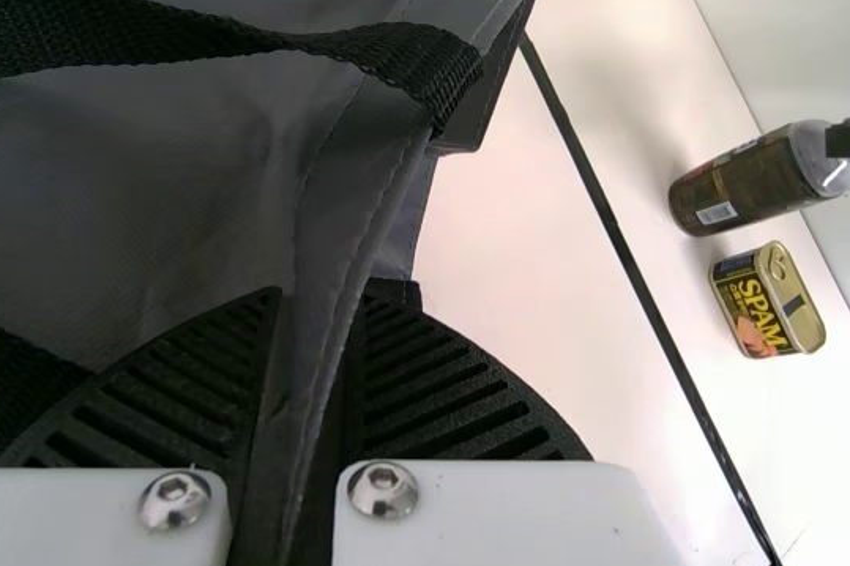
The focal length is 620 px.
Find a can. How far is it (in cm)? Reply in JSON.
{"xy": [765, 301], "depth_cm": 53.4}
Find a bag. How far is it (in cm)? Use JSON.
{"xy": [100, 160], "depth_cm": 21.4}
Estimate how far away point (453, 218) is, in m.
0.456
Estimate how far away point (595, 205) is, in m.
0.531
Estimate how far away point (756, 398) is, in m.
0.557
